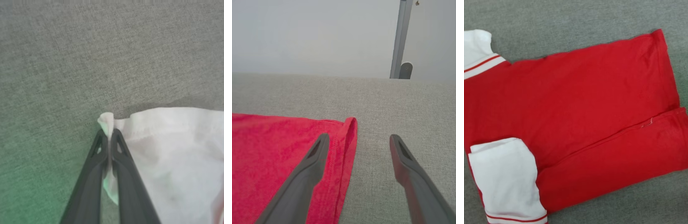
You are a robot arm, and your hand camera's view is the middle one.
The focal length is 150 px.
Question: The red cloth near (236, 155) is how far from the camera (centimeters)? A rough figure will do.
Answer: 21

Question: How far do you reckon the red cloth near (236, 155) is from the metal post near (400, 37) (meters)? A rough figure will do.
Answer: 0.51

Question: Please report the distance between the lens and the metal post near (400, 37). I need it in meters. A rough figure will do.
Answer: 0.48

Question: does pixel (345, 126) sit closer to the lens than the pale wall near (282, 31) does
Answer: Yes

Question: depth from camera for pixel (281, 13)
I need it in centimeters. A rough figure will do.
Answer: 46

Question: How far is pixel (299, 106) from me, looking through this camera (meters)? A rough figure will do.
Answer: 0.27

